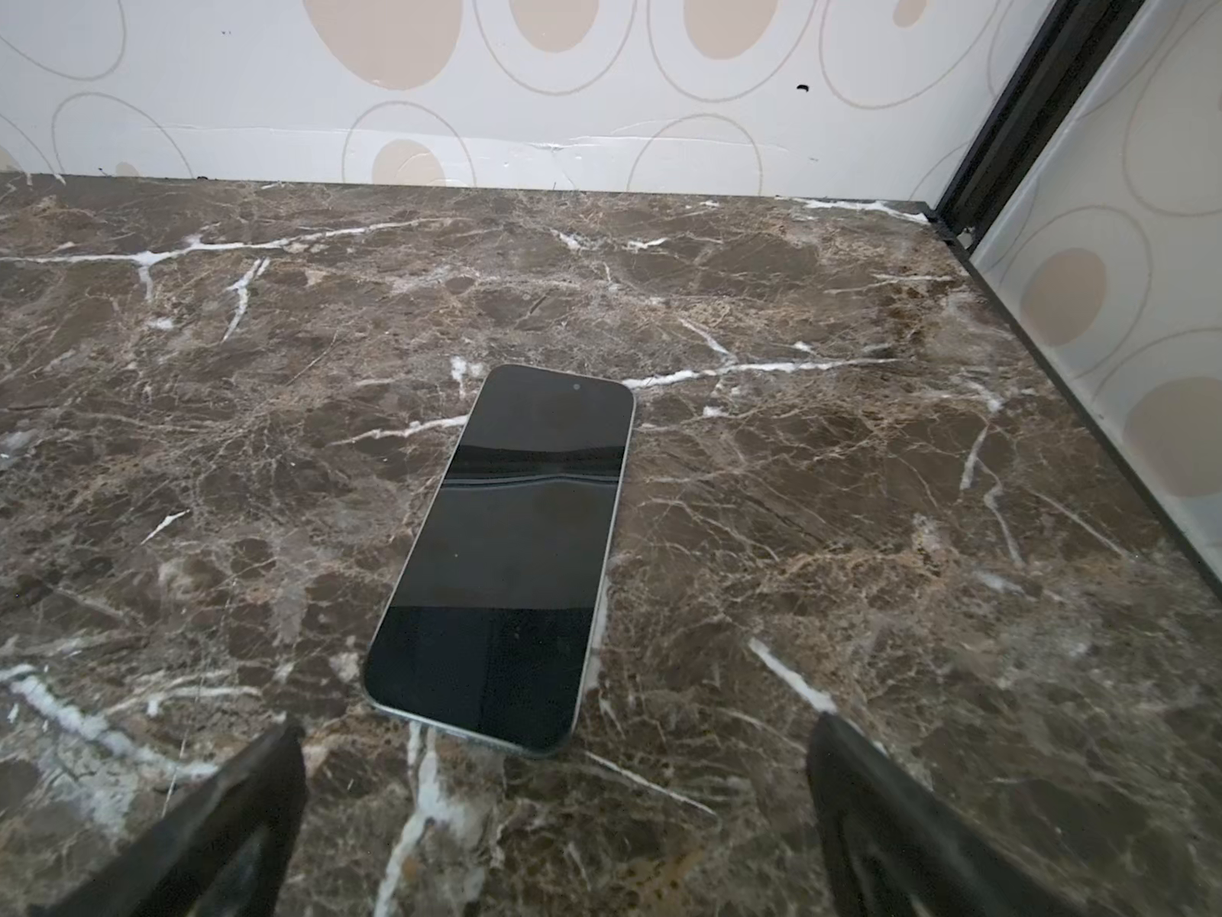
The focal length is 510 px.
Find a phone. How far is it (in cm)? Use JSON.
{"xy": [477, 654], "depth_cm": 16.9}
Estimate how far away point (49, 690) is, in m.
0.165
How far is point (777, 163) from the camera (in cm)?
38.6
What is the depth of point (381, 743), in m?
0.158
